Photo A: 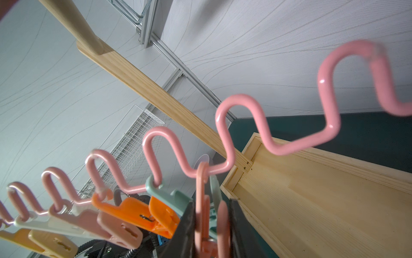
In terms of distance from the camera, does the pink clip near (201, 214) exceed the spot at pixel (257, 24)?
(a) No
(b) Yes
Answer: a
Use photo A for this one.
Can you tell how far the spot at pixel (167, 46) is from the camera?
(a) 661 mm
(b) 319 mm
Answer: a
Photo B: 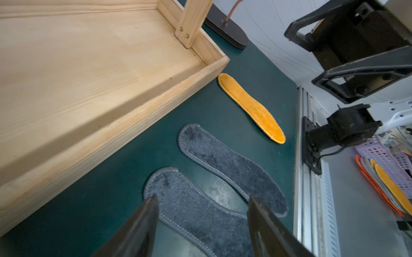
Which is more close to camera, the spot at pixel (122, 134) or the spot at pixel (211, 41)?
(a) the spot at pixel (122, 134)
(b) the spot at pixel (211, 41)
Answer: a
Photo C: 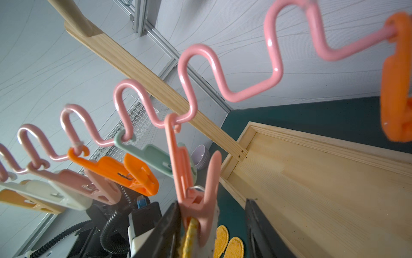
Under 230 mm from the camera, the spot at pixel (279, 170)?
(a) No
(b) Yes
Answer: a
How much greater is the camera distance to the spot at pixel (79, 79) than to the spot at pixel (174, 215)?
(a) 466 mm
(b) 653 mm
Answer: a
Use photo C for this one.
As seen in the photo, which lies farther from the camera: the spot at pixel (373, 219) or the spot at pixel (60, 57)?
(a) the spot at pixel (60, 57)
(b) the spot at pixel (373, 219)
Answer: a
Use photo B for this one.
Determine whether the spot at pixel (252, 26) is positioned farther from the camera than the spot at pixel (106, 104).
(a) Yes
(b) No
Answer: a
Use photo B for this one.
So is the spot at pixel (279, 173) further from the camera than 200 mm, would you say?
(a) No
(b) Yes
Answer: b
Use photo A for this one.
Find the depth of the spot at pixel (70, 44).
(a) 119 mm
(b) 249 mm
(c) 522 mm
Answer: c
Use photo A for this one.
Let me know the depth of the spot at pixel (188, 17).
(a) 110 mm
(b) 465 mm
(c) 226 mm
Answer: b
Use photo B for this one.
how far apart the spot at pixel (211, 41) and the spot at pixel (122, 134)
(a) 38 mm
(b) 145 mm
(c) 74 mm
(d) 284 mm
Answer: d
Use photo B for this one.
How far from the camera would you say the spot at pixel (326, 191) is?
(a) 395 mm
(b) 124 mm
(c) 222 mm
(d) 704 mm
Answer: a
